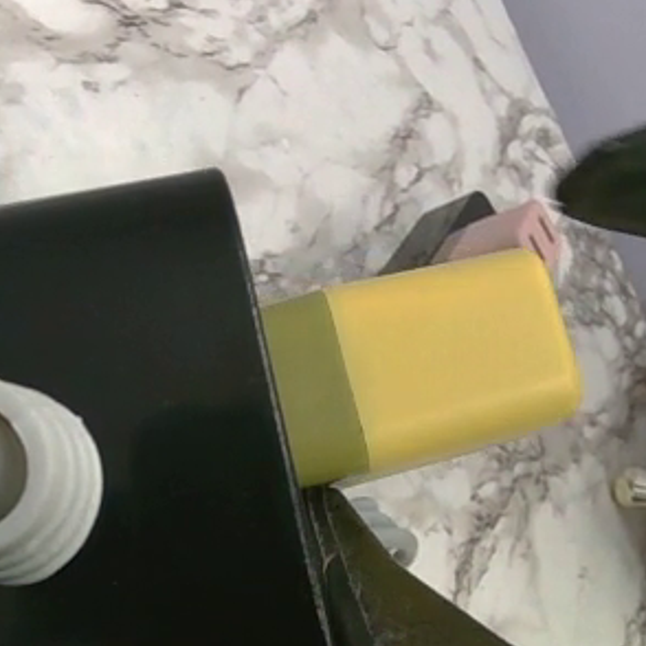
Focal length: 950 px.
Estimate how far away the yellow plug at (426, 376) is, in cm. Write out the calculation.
True span ≈ 2.7 cm
Edges: (402, 273), (445, 457)
Span in the image = √((445 − 402)² + (457 − 273)²) = 189 px
Depth = focal length × true span / span in the image = 950 × 2.7 / 189 = 13.6 cm
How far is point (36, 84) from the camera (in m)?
0.32
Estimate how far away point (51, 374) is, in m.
0.09
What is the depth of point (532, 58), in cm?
69.6
